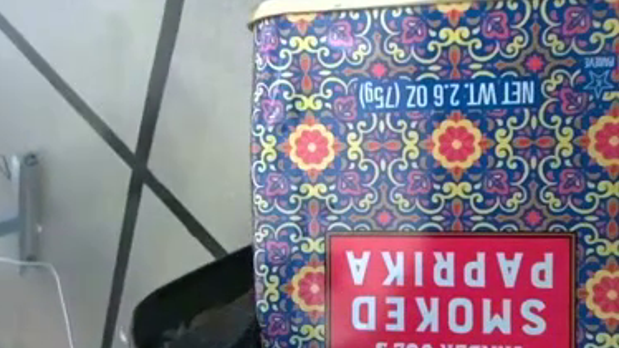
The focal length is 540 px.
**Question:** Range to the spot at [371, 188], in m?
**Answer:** 0.077 m

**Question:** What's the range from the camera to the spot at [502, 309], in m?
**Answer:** 0.071 m

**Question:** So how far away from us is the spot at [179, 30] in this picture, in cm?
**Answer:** 161.6 cm

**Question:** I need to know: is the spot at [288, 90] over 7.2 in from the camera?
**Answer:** no

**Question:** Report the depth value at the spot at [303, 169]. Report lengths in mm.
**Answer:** 81 mm

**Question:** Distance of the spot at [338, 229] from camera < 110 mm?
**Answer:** yes

